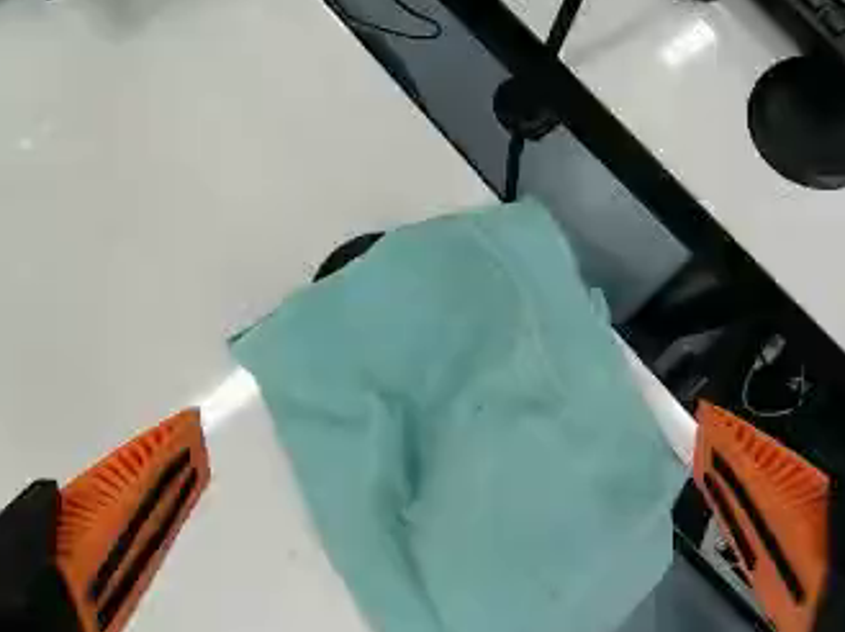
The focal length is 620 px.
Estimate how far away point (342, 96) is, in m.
0.388
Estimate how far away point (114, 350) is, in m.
0.353
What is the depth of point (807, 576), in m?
0.122
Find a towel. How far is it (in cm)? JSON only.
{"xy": [466, 443], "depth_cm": 31.9}
